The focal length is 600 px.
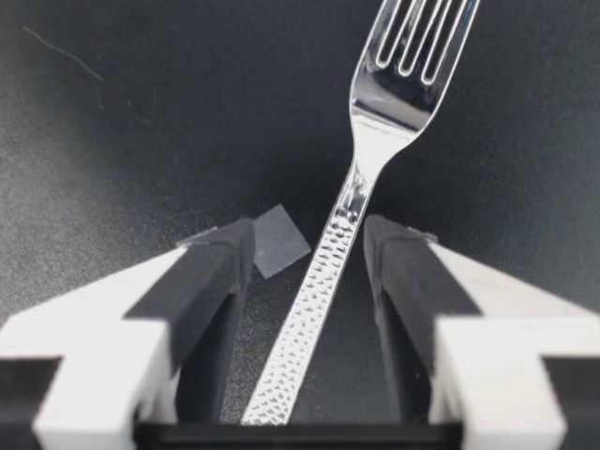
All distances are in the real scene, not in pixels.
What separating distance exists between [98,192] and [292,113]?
0.223ft

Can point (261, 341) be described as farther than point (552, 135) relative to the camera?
Yes

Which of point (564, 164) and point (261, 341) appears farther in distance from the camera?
point (261, 341)

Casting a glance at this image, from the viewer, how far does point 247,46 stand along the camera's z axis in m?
0.17

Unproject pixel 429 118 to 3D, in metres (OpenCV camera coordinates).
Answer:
(0.038, -0.033, 0.170)

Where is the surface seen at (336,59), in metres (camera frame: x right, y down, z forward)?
(0.011, -0.050, 0.170)

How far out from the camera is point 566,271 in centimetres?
18.0

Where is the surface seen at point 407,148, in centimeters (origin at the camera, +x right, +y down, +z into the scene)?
(3.2, -2.5, 17.6)

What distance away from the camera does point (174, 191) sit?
18.8 centimetres

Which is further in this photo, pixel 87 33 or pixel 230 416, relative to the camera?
pixel 230 416

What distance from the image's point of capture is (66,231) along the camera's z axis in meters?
0.20

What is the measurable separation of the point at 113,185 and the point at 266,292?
0.196 ft

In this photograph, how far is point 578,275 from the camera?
18.0 centimetres

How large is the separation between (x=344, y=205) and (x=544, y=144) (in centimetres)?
6.0

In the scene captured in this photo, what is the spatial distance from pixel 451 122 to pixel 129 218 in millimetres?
104

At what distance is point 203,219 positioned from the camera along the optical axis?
0.623ft

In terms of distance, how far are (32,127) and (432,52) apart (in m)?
0.12

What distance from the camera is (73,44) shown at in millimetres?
180

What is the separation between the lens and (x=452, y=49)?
16.4 cm

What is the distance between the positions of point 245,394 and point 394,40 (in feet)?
0.40

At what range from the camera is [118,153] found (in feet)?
0.61
